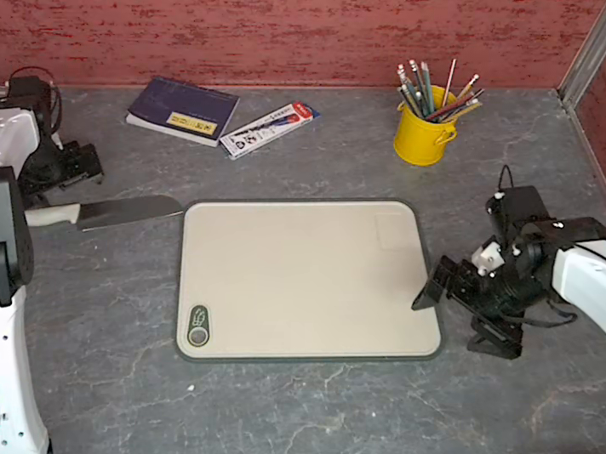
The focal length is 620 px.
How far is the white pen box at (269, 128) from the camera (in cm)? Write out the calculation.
Physical span ≈ 18.9 cm
Edges: (226, 149), (312, 107)
Span in pixels = √((312 - 226)² + (149 - 107)²) = 96 px
Depth = focal length · physical span / span in pixels = 620 · 18.9 / 96 = 122.1 cm
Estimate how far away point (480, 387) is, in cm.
87.6
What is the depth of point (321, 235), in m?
1.022
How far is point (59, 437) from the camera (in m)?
0.826
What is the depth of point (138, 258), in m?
0.999
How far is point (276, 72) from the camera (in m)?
1.242
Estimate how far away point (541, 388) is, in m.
0.871
